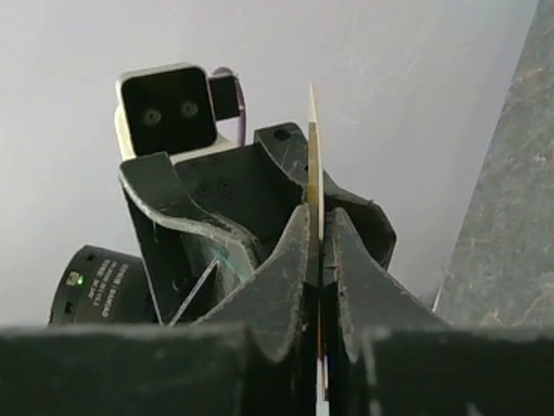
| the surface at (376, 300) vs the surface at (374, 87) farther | the surface at (374, 87) |
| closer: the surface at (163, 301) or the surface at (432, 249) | the surface at (163, 301) |
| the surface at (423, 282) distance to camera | 31.5 in |
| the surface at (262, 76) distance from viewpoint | 29.1 in |
